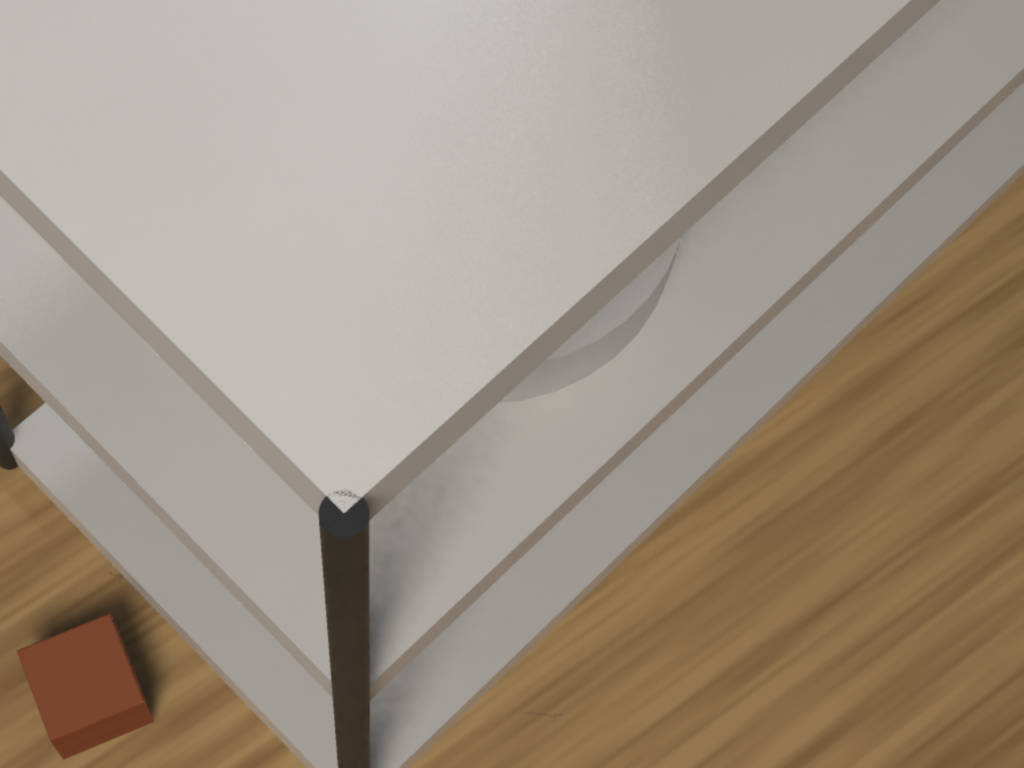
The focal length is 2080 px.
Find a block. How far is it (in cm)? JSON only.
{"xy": [85, 686], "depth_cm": 62.6}
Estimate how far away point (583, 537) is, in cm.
66.6
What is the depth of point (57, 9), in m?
0.389
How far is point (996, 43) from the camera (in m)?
0.571
